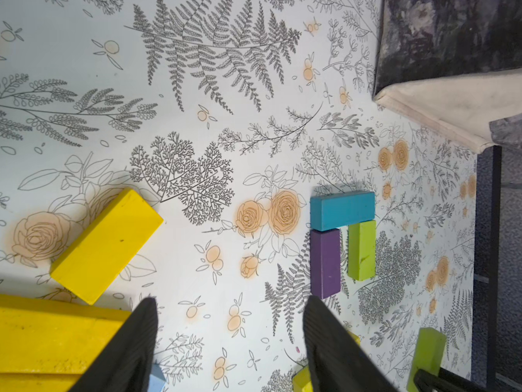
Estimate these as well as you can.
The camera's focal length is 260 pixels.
(1) Ignore everything else; how wide is the purple block near [324, 241]?
Solution: 3.1 centimeters
(2) how far away is the lime green block near [363, 232] from the camera in this shot
Solution: 28.6 centimeters
(3) Roughly how far is the purple block near [324, 241] from the lime green block near [363, 232] in the actual scene?
Solution: 6.4 centimeters
